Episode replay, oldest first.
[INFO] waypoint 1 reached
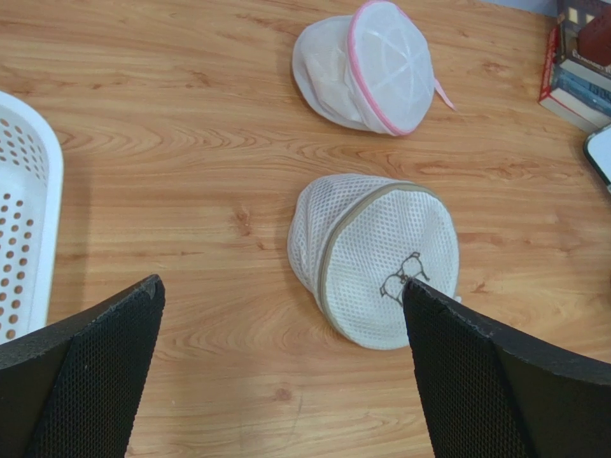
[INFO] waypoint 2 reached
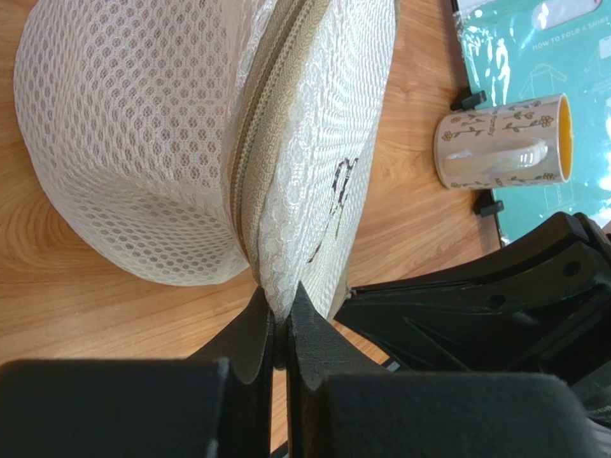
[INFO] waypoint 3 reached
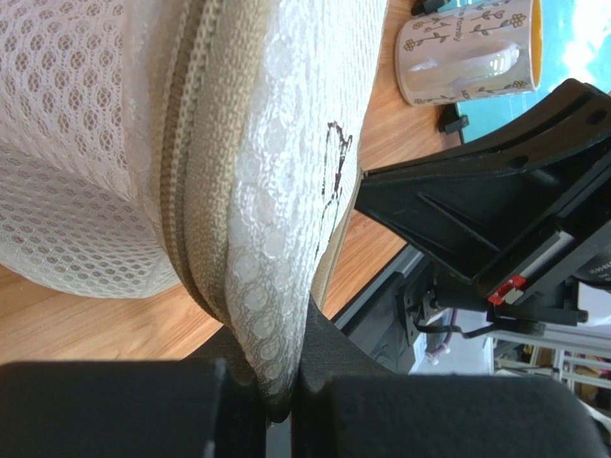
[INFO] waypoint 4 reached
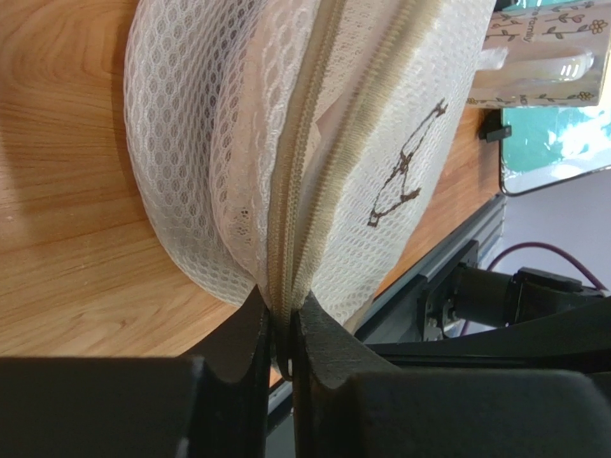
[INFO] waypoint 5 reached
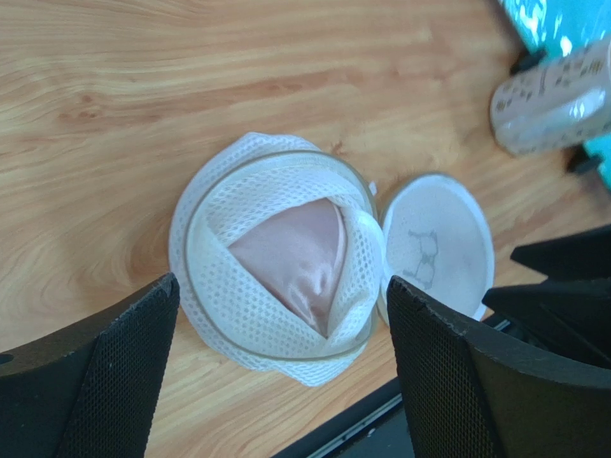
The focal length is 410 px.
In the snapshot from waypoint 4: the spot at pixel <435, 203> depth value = 426 mm
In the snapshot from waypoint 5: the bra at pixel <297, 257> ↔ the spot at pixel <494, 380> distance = 191 mm
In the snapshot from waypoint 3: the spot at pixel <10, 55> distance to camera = 97 mm
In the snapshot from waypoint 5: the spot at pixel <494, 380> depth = 74 mm
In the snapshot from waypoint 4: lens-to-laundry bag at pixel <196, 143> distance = 133 mm
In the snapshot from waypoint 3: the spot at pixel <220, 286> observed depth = 72 mm
